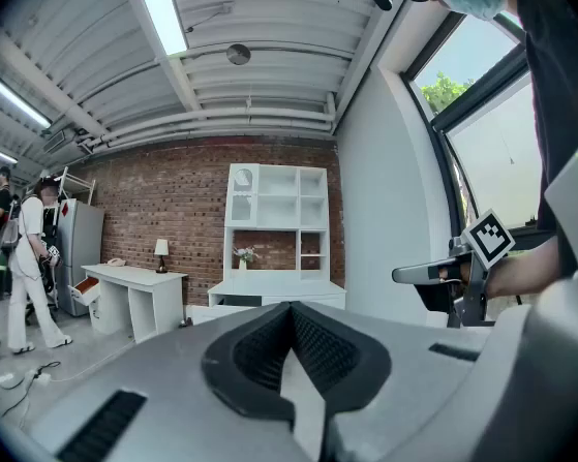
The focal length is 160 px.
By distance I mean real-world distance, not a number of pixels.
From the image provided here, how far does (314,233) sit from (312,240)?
3.44 inches

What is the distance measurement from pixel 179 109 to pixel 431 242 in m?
3.066

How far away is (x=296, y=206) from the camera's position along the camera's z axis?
5.253 ft

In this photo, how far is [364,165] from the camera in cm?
141.4

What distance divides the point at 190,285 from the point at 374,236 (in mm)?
2012

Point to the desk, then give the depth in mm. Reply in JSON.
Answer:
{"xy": [276, 290], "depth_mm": 1159}

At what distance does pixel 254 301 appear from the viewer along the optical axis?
1336mm

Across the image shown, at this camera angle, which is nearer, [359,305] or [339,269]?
[359,305]

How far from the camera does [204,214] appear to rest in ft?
5.571

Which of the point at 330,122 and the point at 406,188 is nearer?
the point at 406,188

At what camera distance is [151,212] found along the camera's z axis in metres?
1.608

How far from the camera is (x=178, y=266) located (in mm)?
1598

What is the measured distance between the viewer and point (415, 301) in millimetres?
814

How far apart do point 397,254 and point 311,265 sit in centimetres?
93.7

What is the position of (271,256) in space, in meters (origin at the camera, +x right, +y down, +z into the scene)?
(-0.197, 0.292, 1.739)

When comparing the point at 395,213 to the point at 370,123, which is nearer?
the point at 395,213

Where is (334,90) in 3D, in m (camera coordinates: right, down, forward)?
(0.564, -1.708, 1.467)

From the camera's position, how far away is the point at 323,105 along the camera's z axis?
1.773 meters
